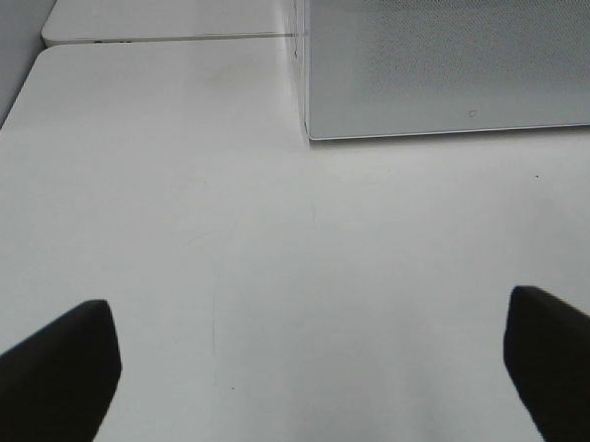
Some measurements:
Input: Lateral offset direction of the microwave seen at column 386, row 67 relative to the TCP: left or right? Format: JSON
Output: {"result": "right"}
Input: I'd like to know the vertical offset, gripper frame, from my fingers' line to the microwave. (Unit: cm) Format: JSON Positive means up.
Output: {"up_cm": 3.9}
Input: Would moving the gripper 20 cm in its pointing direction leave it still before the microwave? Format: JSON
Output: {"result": true}
